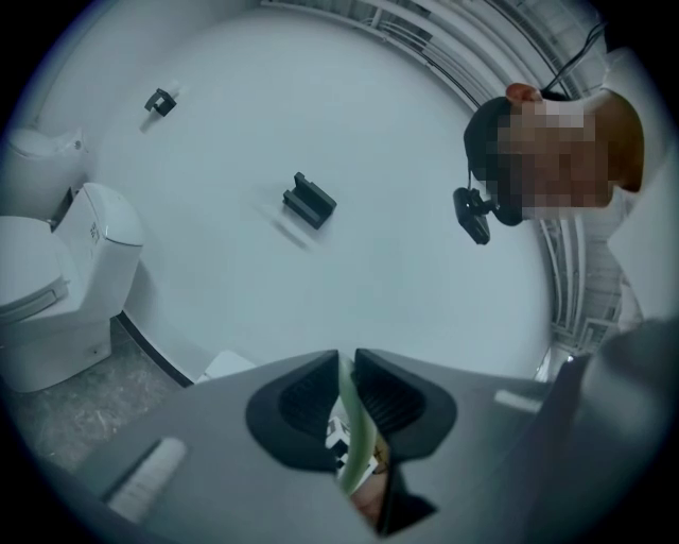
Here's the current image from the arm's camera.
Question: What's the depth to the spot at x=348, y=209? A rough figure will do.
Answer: I'd say 587 mm.

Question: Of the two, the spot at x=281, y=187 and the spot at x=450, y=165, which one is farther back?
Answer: The spot at x=450, y=165, by depth.

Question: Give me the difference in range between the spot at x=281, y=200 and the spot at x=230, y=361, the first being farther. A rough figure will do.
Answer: Estimated 136 mm.

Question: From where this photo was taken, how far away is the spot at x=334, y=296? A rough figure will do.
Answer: I'd say 602 mm.

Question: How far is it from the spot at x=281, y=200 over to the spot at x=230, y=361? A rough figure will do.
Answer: About 580 mm apart.

